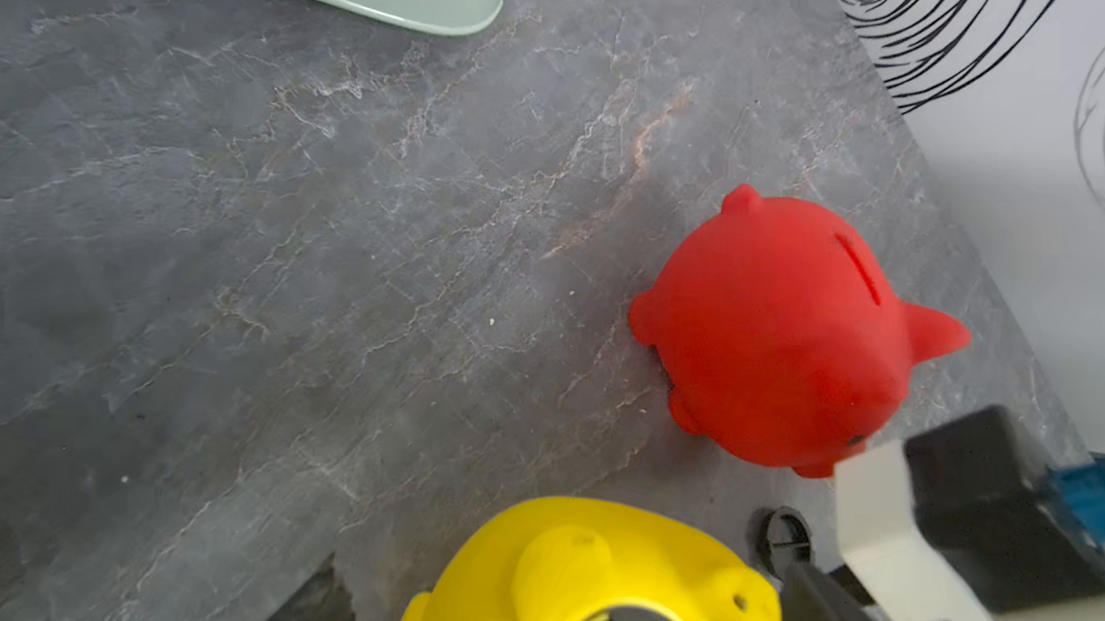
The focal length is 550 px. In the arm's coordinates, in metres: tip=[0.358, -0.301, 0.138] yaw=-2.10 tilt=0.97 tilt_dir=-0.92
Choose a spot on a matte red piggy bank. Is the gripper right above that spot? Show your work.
Matte red piggy bank: at (788, 339)
Where the gripper would land: (390, 555)
Offset right in the image ≈ 0.122 m
Offset up in the image ≈ 0.070 m
Image right, in the arm's axes = (cos(yaw), sin(yaw)) = (cos(-2.10), sin(-2.10)) = (-0.505, -0.863)
Image up, in the arm's axes = (-sin(yaw), cos(yaw)) = (0.863, -0.505)
Move = offset right × image right + offset up × image up = 0.122 × (-0.505, -0.863) + 0.070 × (0.863, -0.505) = (-0.001, -0.141) m
New position = tip + move = (0.358, -0.301) + (-0.001, -0.141) = (0.357, -0.442) m
Length of the move = √((-0.001)² + (-0.141)²) = 0.141 m
Lined up (within 0.02 m)? 0.141 ≥ 0.02, so no
